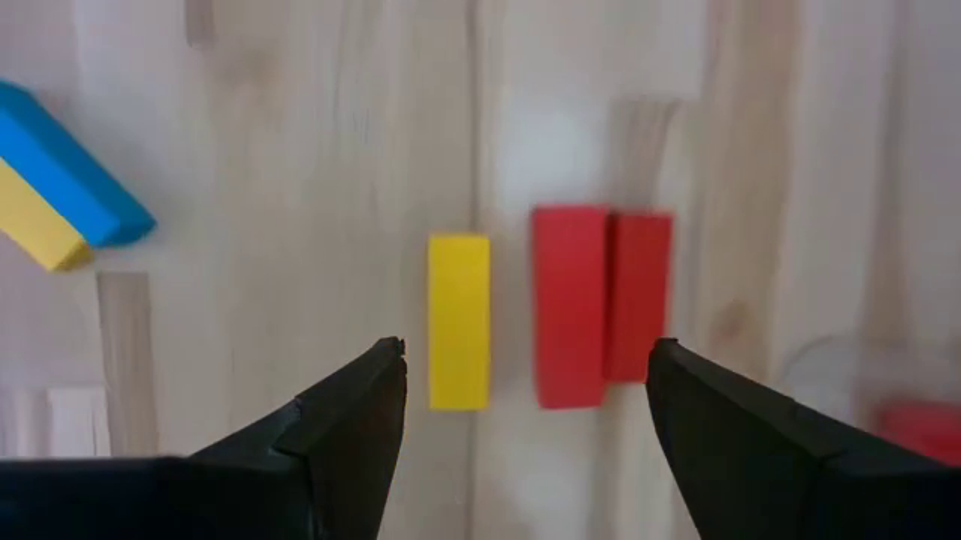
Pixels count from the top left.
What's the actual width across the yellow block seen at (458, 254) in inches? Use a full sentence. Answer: The breadth of the yellow block seen at (458, 254) is about 1.0in.
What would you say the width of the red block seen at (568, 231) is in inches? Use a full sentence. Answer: In reality, the red block seen at (568, 231) is 1.2in wide.
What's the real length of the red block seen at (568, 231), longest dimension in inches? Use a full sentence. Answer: The longest measurement of the red block seen at (568, 231) is around 3.4in.
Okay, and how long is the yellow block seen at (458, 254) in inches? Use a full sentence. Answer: The object referred to as the yellow block seen at (458, 254) is roughly 2.9in long.
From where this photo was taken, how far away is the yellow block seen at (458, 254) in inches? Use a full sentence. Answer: The camera's distance to the yellow block seen at (458, 254) comes out to 7.9in.
